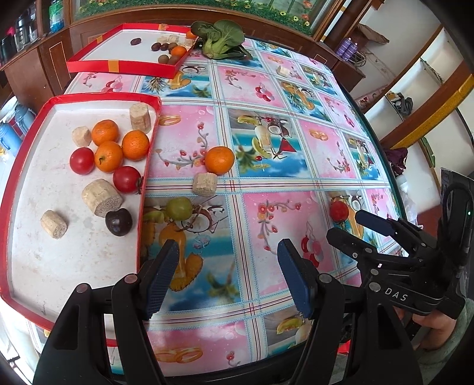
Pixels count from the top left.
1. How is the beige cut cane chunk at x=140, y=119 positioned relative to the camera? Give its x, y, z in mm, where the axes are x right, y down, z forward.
-106, -91, 191
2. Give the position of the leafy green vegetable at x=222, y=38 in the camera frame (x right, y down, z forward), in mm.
-11, -342, 291
